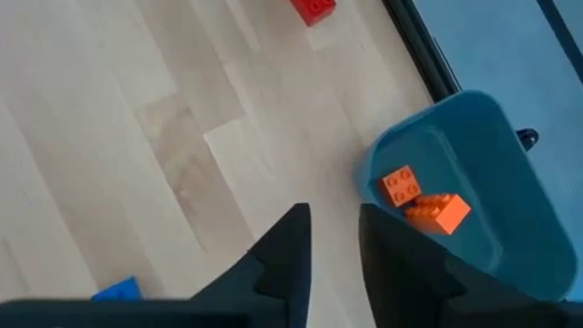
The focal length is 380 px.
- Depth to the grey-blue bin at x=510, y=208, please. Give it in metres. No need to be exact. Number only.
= 0.38
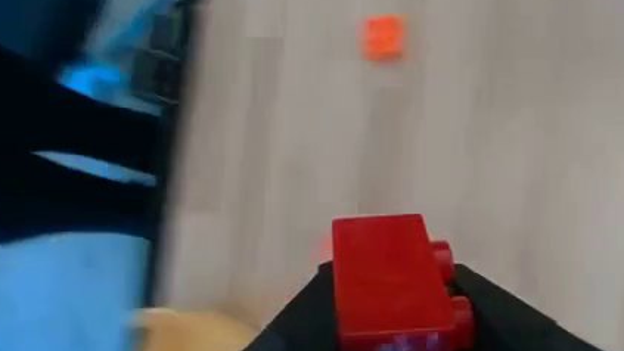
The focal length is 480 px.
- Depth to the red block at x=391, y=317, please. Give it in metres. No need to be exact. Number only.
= 0.08
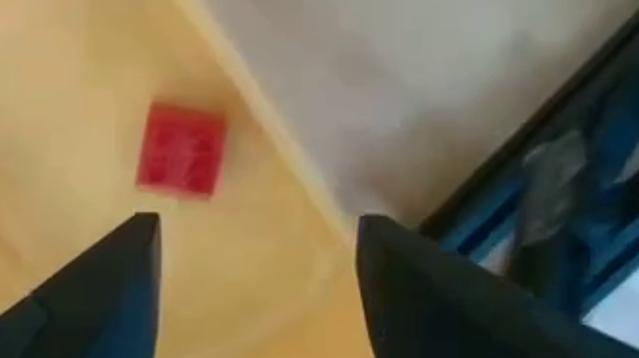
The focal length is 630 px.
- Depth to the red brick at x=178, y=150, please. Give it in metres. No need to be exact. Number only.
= 0.24
